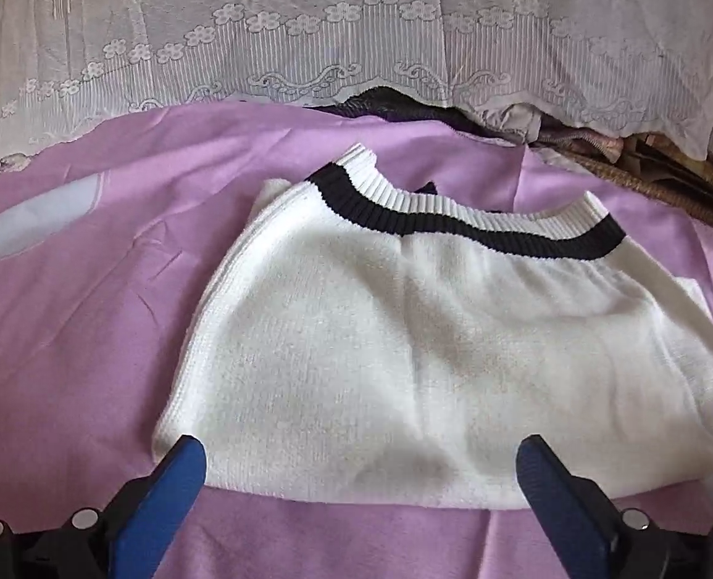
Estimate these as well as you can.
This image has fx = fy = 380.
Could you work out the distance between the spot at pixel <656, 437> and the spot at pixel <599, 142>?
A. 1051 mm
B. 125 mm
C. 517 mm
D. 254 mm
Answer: C. 517 mm
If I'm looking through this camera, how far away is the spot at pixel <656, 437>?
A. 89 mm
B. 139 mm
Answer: B. 139 mm
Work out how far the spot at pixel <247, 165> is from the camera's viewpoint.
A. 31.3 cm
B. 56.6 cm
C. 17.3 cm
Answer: A. 31.3 cm
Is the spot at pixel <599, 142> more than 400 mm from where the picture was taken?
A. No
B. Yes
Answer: B. Yes
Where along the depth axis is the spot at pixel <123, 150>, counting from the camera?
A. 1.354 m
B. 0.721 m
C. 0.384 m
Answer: C. 0.384 m
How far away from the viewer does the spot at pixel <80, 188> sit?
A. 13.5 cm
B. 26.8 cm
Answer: B. 26.8 cm
